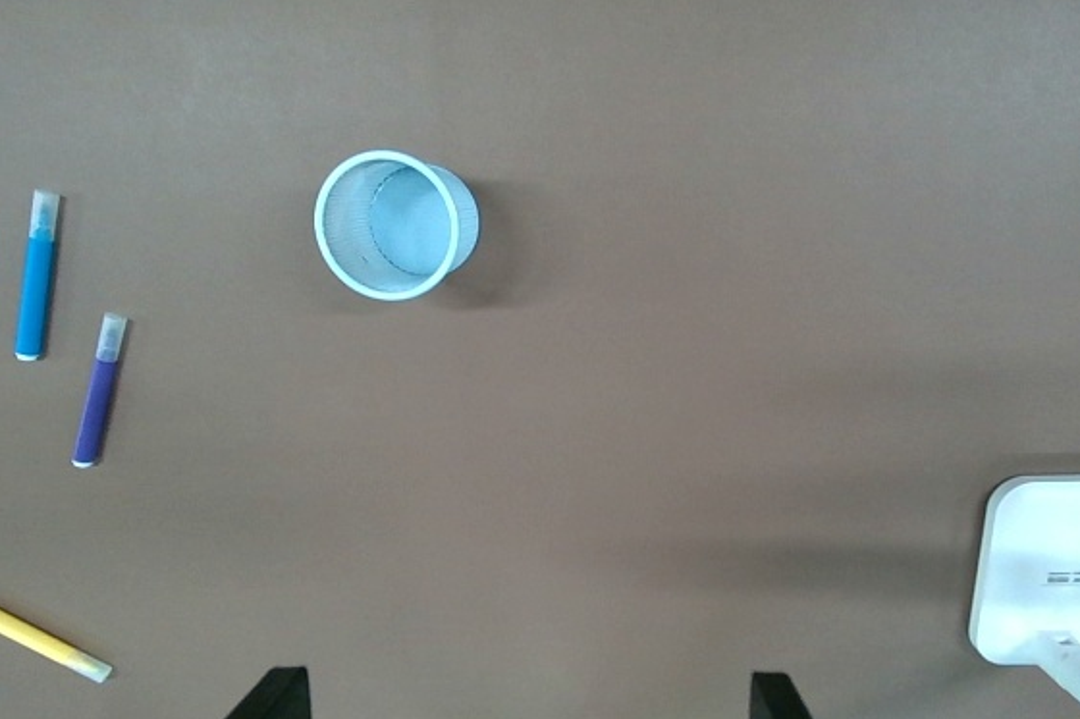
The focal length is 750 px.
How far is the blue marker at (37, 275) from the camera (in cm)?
58.2
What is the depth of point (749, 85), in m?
0.524
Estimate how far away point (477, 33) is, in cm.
51.7
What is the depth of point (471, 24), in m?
0.516
